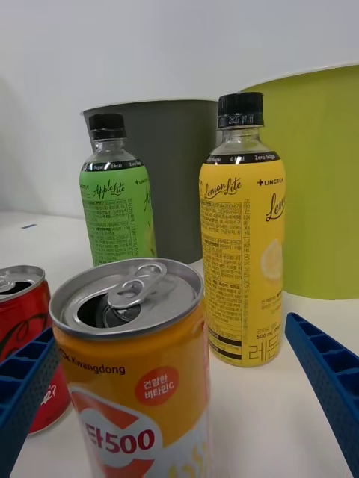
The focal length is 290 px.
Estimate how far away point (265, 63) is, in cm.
43.5
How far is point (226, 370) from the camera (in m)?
0.24
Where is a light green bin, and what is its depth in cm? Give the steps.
Pixel: (317, 187)
Opposite edges: (301, 75), (301, 295)
Size in pixels = 295 − 75 = 220 px
Actual size ≈ 22.9 cm
Distance = focal length × actual size ÷ size in pixels = 290 × 22.9 ÷ 220 = 30.2 cm
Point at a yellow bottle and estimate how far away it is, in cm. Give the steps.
Pixel: (243, 231)
Opposite edges: (242, 92), (242, 367)
Size in pixels = 367 − 92 = 275 px
Actual size ≈ 20.7 cm
Distance = focal length × actual size ÷ size in pixels = 290 × 20.7 ÷ 275 = 21.8 cm
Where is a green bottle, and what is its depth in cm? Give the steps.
Pixel: (118, 203)
Opposite edges: (81, 191), (149, 181)
Size in pixels = √((149 − 81)² + (191 − 181)²) = 69 px
Actual size ≈ 6.2 cm
Distance = focal length × actual size ÷ size in pixels = 290 × 6.2 ÷ 69 = 26.1 cm
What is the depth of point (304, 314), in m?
0.31
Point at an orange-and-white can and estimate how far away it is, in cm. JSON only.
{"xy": [137, 373], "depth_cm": 8.1}
